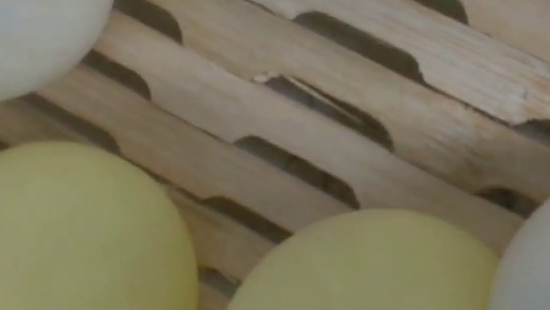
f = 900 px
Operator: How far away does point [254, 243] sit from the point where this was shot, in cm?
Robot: Looks like 18 centimeters.
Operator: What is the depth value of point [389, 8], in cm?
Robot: Estimated at 17 centimeters.
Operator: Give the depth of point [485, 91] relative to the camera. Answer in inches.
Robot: 7 inches from the camera.
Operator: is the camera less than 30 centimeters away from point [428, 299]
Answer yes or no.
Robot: yes
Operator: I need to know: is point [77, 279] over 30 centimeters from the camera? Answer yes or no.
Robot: no
